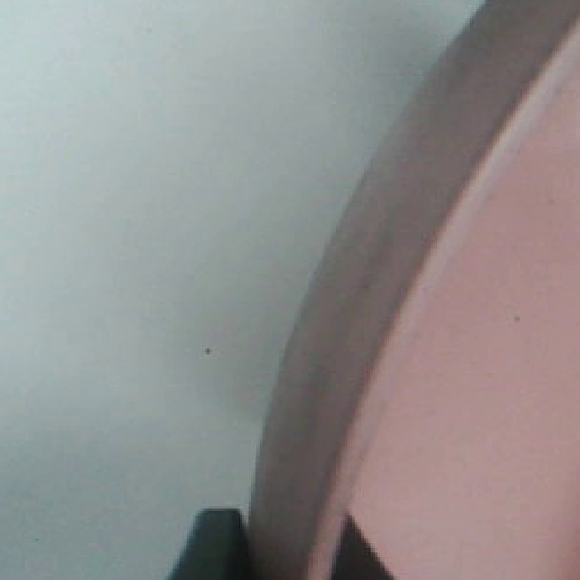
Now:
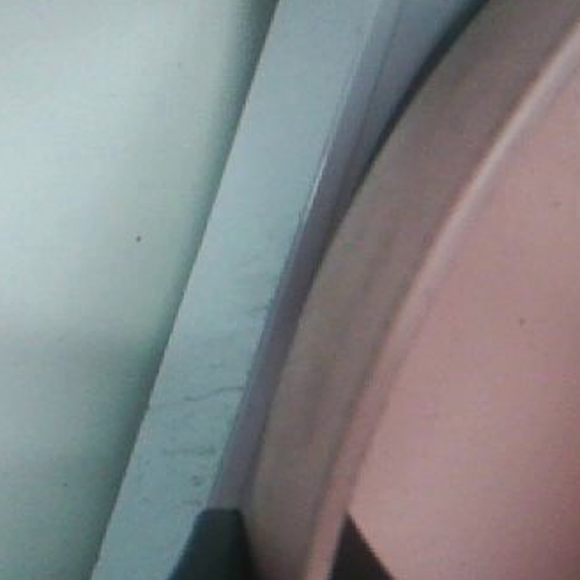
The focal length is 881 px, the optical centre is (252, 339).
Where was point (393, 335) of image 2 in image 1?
moved
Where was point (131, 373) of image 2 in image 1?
out of view
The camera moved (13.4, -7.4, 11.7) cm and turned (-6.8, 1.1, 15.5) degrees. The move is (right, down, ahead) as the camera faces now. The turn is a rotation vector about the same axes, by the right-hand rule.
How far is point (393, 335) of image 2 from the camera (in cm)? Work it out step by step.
Same point in image 1: it moved, so can't triangulate
Depth ≈ 8.2 cm
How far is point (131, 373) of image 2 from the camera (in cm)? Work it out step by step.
Same point in image 1: out of view, so can't triangulate
Depth ≈ 20.6 cm
